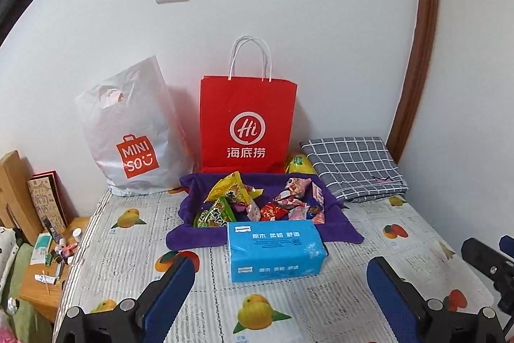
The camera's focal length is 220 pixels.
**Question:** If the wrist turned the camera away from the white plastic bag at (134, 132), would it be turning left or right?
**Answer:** Right

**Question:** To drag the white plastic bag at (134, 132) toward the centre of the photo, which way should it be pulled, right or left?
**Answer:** Right

